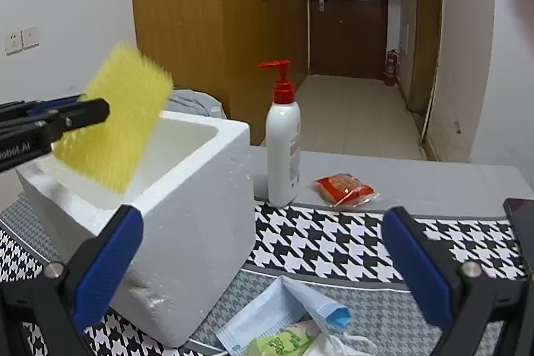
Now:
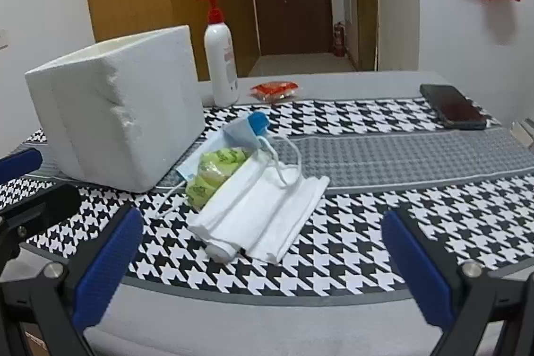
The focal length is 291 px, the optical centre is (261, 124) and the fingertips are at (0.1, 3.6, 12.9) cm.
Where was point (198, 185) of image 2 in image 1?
out of view
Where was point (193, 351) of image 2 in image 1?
out of view
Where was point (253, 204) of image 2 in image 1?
out of view
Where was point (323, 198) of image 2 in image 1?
out of view
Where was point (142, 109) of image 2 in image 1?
[175, 275]
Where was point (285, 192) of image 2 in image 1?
out of view
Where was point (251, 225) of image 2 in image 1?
out of view
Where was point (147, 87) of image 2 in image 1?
[184, 240]
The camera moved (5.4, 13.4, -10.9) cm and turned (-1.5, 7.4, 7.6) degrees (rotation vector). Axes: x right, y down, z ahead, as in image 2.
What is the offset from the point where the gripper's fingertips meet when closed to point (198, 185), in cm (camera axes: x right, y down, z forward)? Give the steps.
Same point in image 1: out of view, so can't triangulate
Depth: about 27.4 cm
Right of the camera: about -6.2 cm
Down from the camera: about 5.9 cm
Offset = (right, down, depth) - fingertips = (-6.2, 5.9, 27.4) - (0.1, 3.6, 12.9) = (-6.3, 2.3, 14.5) cm
Is that point where the fingertips would close? no
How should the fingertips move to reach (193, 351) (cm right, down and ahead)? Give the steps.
Same point in image 1: out of view, so can't triangulate
Depth: about 14.5 cm
Right of the camera: about -4.5 cm
Down from the camera: about 15.0 cm
Offset = (right, down, depth) - fingertips = (-4.5, 15.0, 14.5) - (0.1, 3.6, 12.9) = (-4.6, 11.4, 1.6) cm
Is that point where the fingertips would close? no
